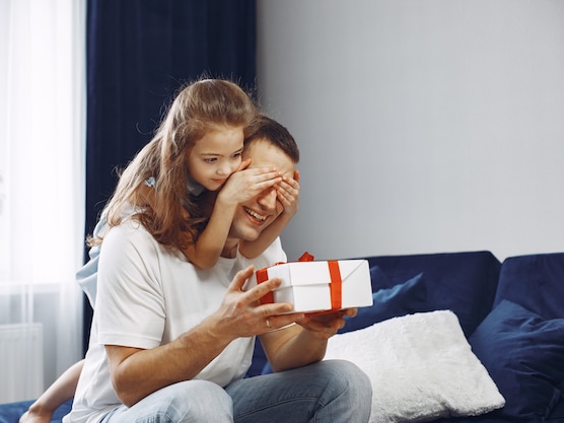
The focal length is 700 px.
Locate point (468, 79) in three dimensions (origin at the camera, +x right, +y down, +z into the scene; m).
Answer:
(0.70, -0.50, 2.62)

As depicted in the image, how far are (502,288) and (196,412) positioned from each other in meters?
1.35

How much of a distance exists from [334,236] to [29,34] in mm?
1653

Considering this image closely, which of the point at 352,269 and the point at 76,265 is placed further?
the point at 76,265

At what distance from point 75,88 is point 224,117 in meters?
2.11

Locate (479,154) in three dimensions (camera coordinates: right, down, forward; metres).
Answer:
(0.73, -0.21, 2.56)

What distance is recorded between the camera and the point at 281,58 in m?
3.75

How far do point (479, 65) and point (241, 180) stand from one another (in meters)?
1.49

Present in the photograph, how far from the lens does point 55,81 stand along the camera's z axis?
127 inches

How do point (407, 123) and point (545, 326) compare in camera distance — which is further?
point (407, 123)

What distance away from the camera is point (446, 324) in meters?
1.99

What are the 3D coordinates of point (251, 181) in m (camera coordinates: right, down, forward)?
(-0.06, -0.06, 1.43)

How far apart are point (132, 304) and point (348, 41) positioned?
2245mm

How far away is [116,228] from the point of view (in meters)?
1.36

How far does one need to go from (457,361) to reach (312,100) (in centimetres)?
190

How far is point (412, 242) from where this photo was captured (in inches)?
111

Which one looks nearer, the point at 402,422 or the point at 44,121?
the point at 402,422

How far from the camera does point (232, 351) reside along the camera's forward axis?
4.85ft

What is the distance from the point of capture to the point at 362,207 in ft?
10.1

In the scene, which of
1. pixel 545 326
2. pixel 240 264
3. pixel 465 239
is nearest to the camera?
pixel 240 264

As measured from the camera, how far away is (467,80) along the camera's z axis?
2627 mm

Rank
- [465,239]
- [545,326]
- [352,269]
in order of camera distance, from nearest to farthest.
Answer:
[352,269], [545,326], [465,239]

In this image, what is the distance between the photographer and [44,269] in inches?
124
